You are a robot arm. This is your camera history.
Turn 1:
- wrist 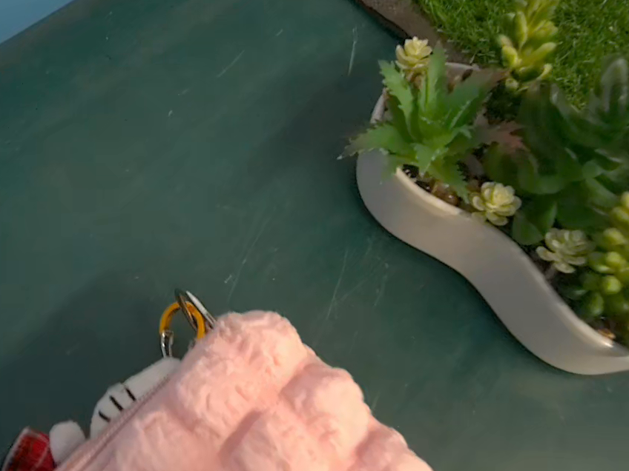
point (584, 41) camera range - 326 mm.
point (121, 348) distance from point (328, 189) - 122 mm.
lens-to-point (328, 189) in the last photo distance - 254 mm.
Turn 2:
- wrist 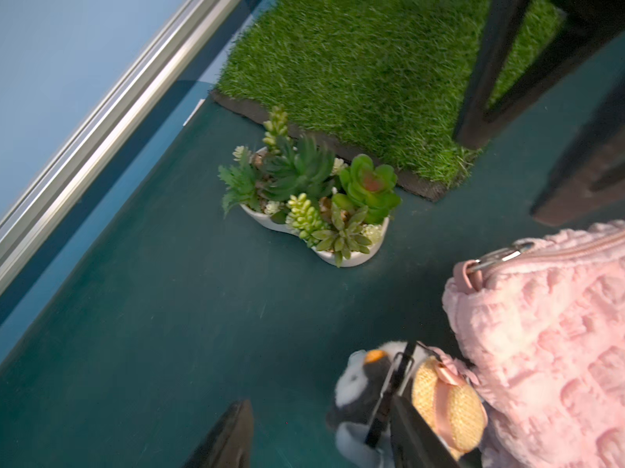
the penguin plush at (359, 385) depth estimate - 130 mm.
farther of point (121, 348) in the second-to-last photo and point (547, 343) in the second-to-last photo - Point (547, 343) in the second-to-last photo.
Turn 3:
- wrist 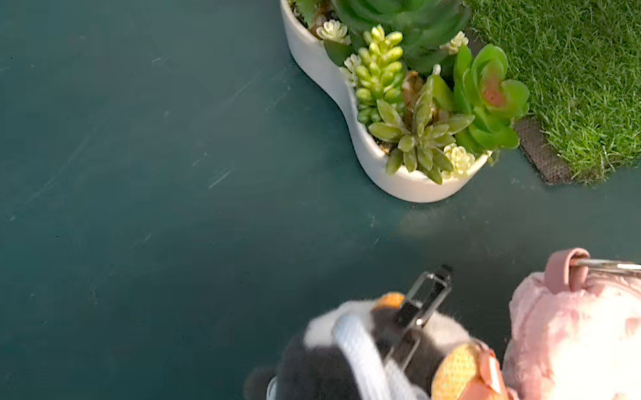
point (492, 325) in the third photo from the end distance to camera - 247 mm.
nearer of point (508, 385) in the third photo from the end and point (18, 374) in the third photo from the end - Point (18, 374) in the third photo from the end.
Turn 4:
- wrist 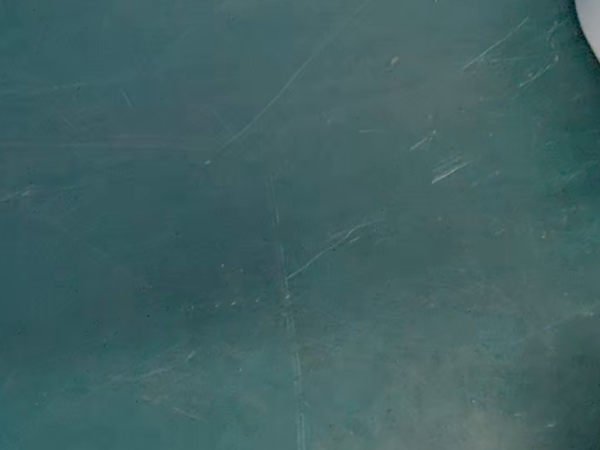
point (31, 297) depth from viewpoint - 216 mm.
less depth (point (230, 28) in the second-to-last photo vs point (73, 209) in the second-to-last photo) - Point (73, 209) in the second-to-last photo.
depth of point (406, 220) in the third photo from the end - 248 mm.
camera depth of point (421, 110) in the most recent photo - 226 mm.
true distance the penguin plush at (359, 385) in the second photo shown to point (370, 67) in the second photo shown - 313 mm.
